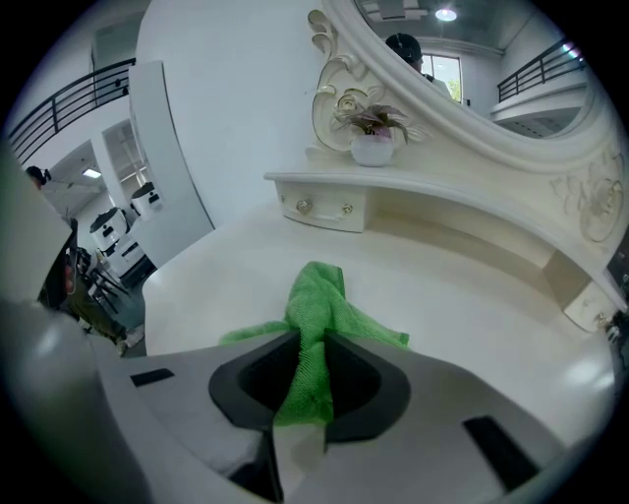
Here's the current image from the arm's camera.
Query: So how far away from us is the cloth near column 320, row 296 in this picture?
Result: approximately 4.8 in
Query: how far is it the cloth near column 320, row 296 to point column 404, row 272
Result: approximately 4.2 in
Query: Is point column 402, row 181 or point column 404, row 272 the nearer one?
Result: point column 402, row 181
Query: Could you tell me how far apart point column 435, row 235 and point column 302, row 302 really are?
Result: approximately 9.1 in
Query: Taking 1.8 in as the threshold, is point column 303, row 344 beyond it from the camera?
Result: yep
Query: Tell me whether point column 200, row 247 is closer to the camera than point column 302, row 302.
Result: nope
